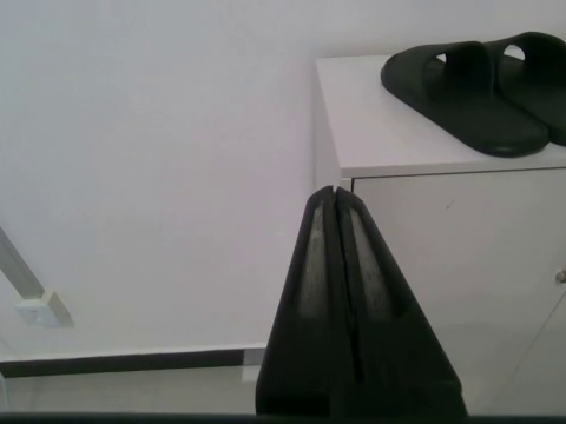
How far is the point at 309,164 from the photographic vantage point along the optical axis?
1.881ft

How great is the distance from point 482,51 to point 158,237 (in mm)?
539

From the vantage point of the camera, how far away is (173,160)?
1.872 feet

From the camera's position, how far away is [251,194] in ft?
1.992

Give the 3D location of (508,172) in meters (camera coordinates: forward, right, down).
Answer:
(0.277, 0.168, -0.029)

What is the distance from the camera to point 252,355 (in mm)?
872

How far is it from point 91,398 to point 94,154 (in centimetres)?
59.5

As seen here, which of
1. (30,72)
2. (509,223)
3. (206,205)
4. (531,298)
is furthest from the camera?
(206,205)

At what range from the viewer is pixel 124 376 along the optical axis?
0.886m

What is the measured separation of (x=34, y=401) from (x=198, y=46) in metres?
0.851

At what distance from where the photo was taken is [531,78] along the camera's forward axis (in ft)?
1.124

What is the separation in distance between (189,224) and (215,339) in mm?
327

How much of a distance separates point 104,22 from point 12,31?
0.108 metres

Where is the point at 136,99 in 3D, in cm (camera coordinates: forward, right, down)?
(51.6, -19.2, -14.8)

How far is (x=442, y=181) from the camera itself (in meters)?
0.279

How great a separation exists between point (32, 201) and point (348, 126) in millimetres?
531

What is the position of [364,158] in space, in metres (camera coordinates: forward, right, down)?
(0.274, 0.059, -0.038)

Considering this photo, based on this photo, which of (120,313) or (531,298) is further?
(120,313)

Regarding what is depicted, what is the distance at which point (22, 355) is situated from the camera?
858mm

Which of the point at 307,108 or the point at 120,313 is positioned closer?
the point at 307,108

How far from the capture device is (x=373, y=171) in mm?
269

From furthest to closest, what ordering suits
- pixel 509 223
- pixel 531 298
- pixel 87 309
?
pixel 87 309 → pixel 531 298 → pixel 509 223

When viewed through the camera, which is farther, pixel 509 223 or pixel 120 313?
pixel 120 313
